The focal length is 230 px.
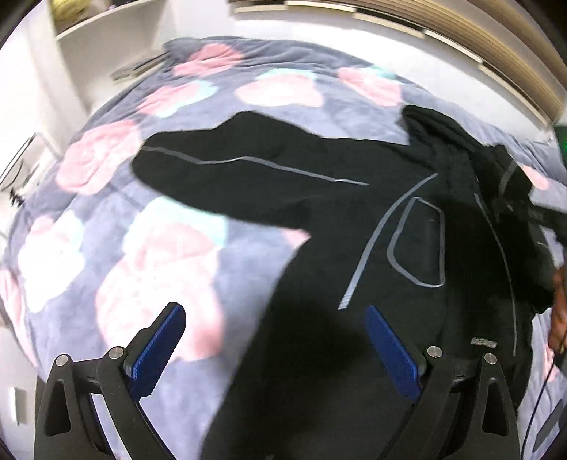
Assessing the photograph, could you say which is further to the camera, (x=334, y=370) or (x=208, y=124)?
(x=208, y=124)

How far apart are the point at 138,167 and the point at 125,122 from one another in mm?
328

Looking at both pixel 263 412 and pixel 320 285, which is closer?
pixel 263 412

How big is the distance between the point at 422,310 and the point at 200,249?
0.32 m

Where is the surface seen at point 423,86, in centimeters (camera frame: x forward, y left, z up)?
(64.7, -57.2, 59.6)

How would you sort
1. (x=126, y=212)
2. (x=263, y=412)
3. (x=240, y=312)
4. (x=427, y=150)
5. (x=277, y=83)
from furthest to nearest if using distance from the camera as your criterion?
(x=277, y=83)
(x=427, y=150)
(x=126, y=212)
(x=240, y=312)
(x=263, y=412)

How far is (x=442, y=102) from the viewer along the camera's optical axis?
22.00 inches

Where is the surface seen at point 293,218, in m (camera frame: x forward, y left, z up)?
(0.328, -0.014, 0.017)

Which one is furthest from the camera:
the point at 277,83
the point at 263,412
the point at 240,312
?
the point at 277,83

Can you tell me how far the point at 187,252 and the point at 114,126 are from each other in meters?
0.61

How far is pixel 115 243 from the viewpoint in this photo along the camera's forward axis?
1.031 ft

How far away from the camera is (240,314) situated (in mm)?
263

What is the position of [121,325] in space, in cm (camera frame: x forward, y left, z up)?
(24.2, 23.6, -13.7)

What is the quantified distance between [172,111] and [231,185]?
41.1 centimetres

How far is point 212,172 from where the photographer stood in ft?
1.25

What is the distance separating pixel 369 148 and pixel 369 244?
248 mm

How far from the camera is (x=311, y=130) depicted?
464mm

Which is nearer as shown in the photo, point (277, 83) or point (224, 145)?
point (224, 145)

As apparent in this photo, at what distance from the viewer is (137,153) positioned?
17.09 inches

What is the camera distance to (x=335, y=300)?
0.25m

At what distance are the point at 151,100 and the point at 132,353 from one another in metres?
0.85

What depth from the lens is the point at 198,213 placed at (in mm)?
342

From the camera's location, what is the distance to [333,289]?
261mm
